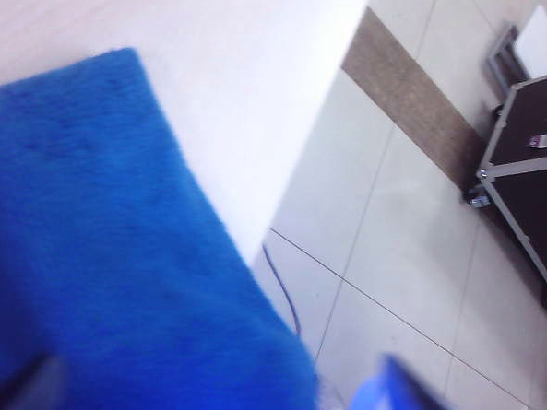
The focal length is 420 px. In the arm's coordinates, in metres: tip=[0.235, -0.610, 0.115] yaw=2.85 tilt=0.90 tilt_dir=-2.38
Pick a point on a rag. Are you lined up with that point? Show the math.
Rag: at (96, 263)
Going straight down, the gripper lands at: (140, 334)
Gap right in the picture ≈ -0.016 m
Gap up in the picture ≈ 0.023 m
Picture right, in the arm's axes = (cos(yaw), sin(yaw)) = (cos(2.85), sin(2.85)) = (-0.958, 0.287)
Picture up, in the arm's axes = (-sin(yaw), cos(yaw)) = (-0.287, -0.958)
Move = gap right × picture right + gap up × picture up = -0.016 × (-0.958, 0.287) + 0.023 × (-0.287, -0.958) = (0.009, -0.027) m
Goal = tip + move = (0.235, -0.610) + (0.009, -0.027) = (0.244, -0.637) m
Distance to move = √(0.009² + (-0.027)²) = 0.028 m
Lined up (within 0.02 m)? 0.028 ≥ 0.02, so no
